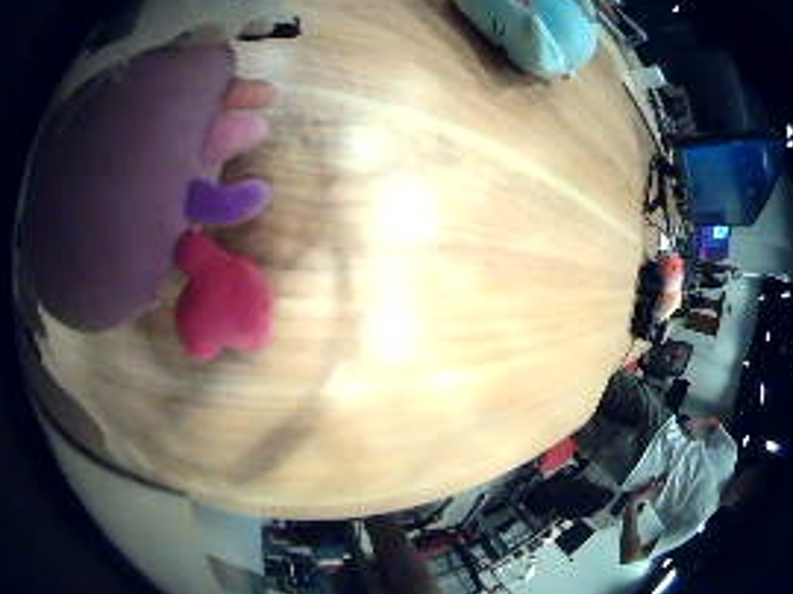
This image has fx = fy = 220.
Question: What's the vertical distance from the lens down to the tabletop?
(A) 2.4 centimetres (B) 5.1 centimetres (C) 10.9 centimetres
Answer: (C)

